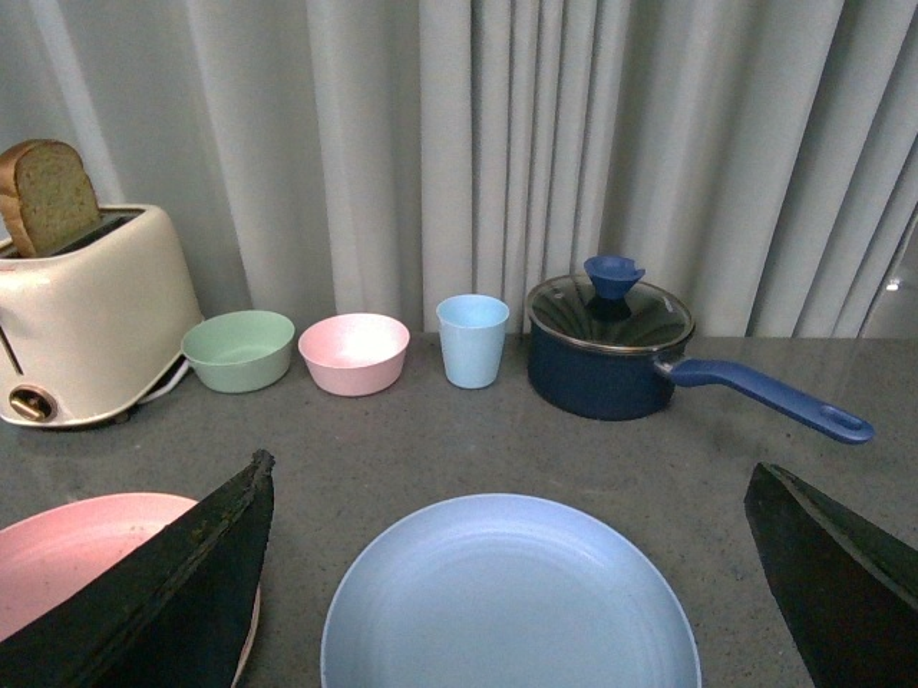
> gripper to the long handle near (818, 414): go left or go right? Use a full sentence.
To grasp the long handle near (818, 414), the jaws have to slide right.
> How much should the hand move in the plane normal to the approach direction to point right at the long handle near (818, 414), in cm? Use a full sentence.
The sideways and vertical offset from the gripper's axis to the long handle near (818, 414) is 25.9 centimeters to the right and 18.3 centimeters down.
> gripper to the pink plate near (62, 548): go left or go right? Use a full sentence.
To grasp the pink plate near (62, 548), the jaws have to slide left.
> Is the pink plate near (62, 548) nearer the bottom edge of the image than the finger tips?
Yes.
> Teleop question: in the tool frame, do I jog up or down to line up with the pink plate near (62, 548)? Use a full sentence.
In gripper coordinates, the vertical direction toward the pink plate near (62, 548) is down.
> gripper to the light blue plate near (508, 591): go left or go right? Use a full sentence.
To grasp the light blue plate near (508, 591), the jaws have to slide right.
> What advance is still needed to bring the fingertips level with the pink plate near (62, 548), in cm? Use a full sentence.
The remaining forward travel before the fingers are even with the pink plate near (62, 548) is 19.9 centimeters.
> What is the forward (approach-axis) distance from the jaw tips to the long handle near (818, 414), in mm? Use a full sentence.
The approach-axis offset between the TCP and the long handle near (818, 414) is 267 millimeters.
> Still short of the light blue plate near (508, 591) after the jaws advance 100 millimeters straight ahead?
yes
